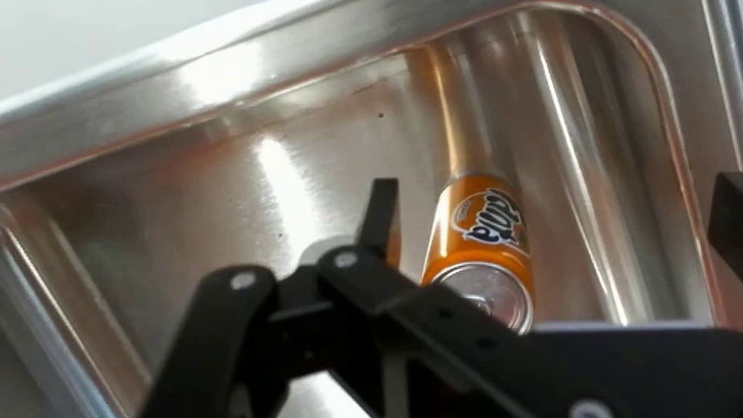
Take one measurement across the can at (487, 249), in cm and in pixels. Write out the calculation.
True span ≈ 5.1 cm
Opposite edges: (431, 239), (530, 258)
Span in the image = sqrt((530 - 431)^2 + (258 - 239)^2) = 101 px
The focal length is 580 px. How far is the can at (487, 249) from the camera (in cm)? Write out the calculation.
Depth = focal length * true span / span in the image = 580 * 5.1 / 101 = 29.3 cm
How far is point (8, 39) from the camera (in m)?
0.244
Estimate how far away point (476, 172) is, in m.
0.353
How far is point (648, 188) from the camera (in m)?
0.331
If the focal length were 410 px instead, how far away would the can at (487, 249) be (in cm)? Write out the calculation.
Depth = focal length * true span / span in the image = 410 * 5.1 / 101 = 20.7 cm
